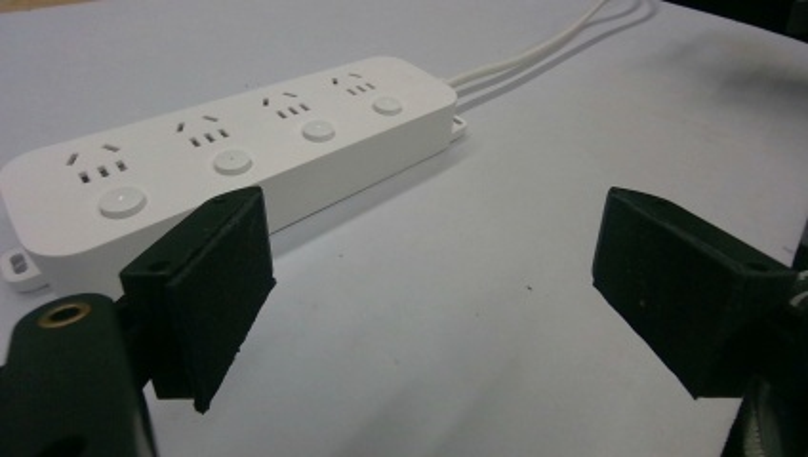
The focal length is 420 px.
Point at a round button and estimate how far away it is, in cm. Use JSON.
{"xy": [122, 204], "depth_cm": 14.5}
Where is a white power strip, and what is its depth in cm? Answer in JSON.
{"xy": [309, 138], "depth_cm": 18.8}
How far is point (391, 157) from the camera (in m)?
0.215
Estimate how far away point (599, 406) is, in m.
0.146
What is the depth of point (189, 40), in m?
0.322
